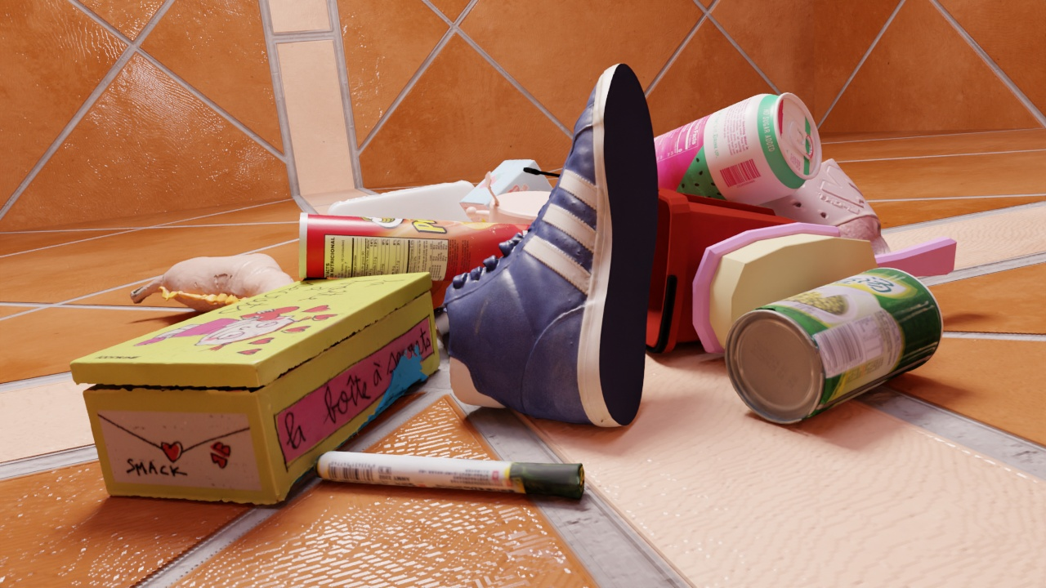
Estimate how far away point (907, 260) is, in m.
0.511
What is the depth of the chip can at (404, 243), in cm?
61.8
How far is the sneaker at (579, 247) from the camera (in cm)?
49.0
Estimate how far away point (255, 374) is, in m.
0.444
